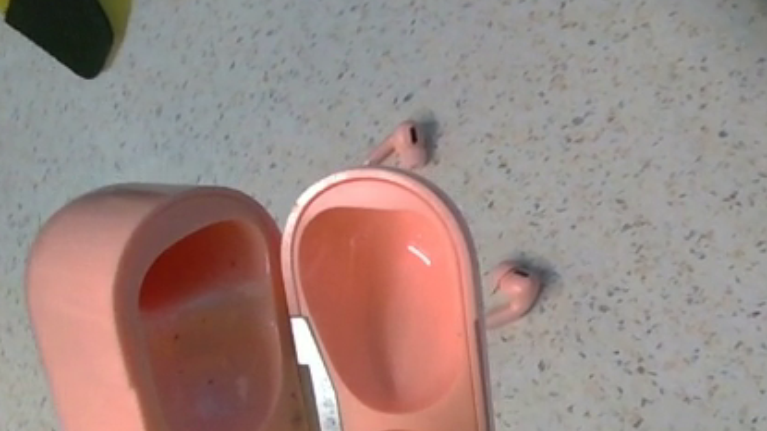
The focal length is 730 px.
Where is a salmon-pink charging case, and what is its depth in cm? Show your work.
Pixel: (165, 289)
Endpoints: (63, 429), (481, 311)
Size in the image = √((481 - 63)² + (429 - 311)²) = 434 px
True size ≈ 4.9 cm
Depth = focal length × true size / size in the image = 730 × 4.9 / 434 = 8.2 cm
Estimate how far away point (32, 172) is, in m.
0.411
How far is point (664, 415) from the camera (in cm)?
28.5
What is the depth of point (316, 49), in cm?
37.8
